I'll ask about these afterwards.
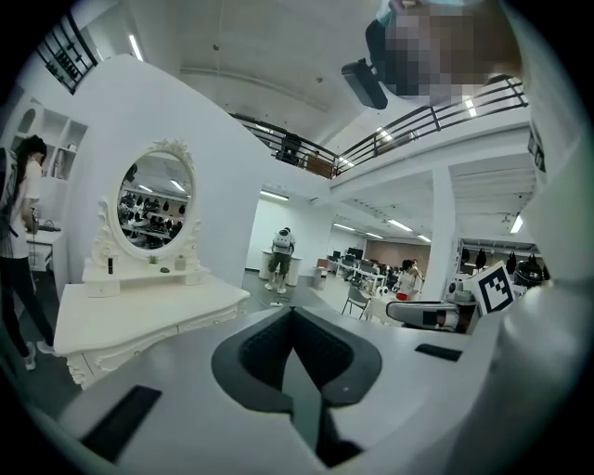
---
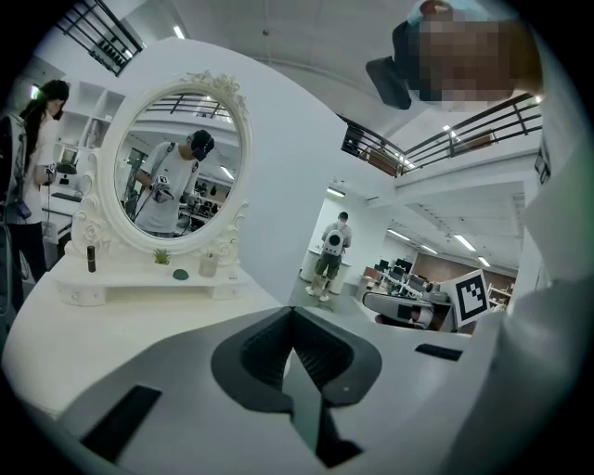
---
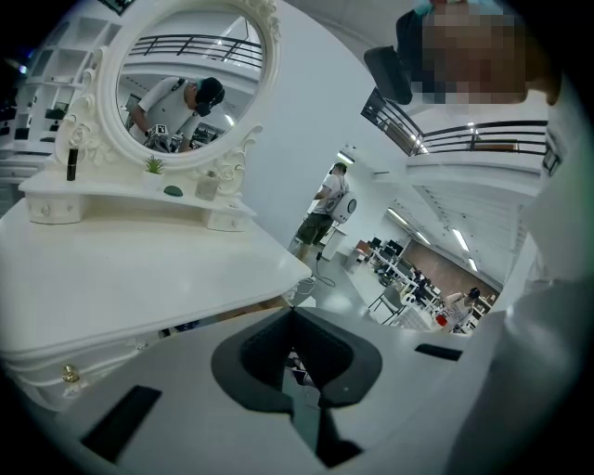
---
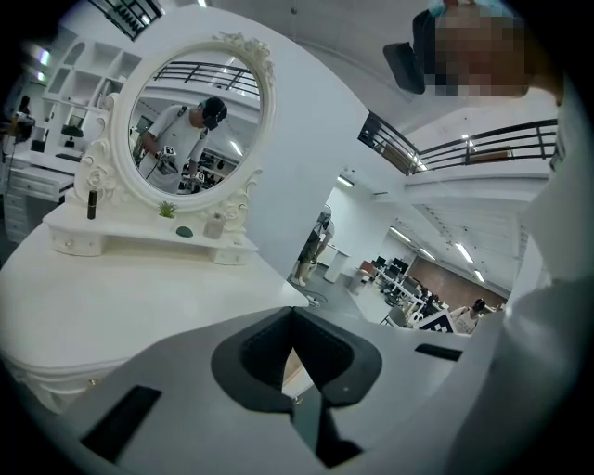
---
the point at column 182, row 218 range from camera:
0.4 m
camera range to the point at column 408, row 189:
2.2 m
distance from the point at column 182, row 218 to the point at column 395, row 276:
5.6 m
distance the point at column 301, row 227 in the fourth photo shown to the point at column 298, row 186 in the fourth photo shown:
0.3 m
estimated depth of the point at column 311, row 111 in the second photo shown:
0.8 m
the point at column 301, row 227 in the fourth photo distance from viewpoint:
0.9 m
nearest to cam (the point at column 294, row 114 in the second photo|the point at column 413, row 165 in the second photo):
the point at column 294, row 114 in the second photo
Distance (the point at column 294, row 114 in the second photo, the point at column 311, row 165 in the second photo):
0.4 m
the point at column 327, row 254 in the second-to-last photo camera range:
3.1 m
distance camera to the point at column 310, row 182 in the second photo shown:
0.9 m
